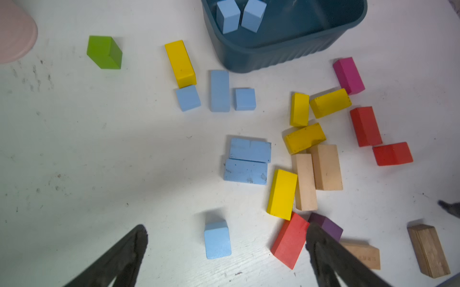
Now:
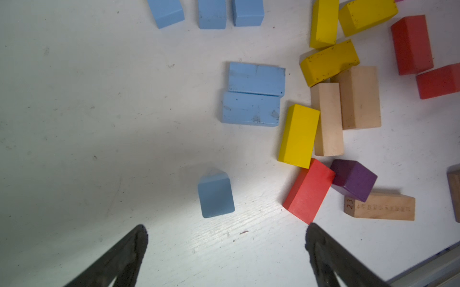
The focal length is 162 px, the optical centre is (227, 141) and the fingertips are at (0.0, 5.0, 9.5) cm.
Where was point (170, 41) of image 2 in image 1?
[189, 120]
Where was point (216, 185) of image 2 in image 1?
[218, 230]
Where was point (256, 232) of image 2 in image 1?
[249, 274]
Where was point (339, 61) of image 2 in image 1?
[311, 138]
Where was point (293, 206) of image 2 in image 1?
[278, 251]
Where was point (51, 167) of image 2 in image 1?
[94, 211]
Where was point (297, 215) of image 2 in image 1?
[281, 260]
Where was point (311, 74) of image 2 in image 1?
[290, 146]
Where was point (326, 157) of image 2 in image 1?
[304, 211]
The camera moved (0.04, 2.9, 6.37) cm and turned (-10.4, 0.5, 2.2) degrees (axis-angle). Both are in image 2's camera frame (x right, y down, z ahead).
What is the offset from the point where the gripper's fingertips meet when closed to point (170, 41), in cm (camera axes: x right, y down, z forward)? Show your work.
In image 1: (189, 120)
Lens distortion: small, but non-square pixels can throw off triangulation
Depth by eye ≈ 17.4 cm
Right of the camera ≈ -6.1 cm
Down from the camera ≈ -10.1 cm
Offset = (right, down, depth) - fingertips = (-6.1, -10.1, 17.4) - (0.0, 5.0, 9.5) = (-6.1, -15.1, 7.9) cm
Would the fingertips close on that exact spot? no
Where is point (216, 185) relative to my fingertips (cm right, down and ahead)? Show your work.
In image 1: (218, 230)
Lens distortion: small, but non-square pixels can throw off triangulation
Depth by eye ≈ 14.6 cm
Right of the camera ≈ -0.9 cm
Down from the camera ≈ 3.7 cm
Offset = (right, down, depth) - fingertips = (-0.9, 3.7, 14.6) - (0.0, 5.0, 9.5) = (-0.9, -1.3, 5.1) cm
Would the fingertips close on that exact spot? no
